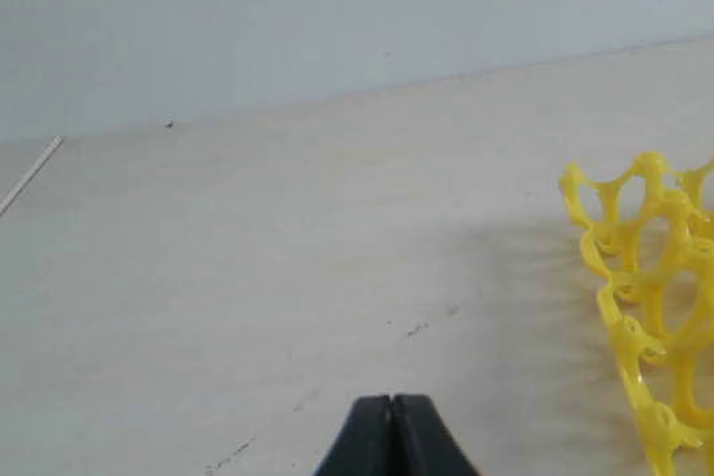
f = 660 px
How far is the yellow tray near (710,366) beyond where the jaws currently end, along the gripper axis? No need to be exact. 7 in
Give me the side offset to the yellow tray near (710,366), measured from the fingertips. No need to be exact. 6 in right
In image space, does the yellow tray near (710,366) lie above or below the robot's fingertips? above
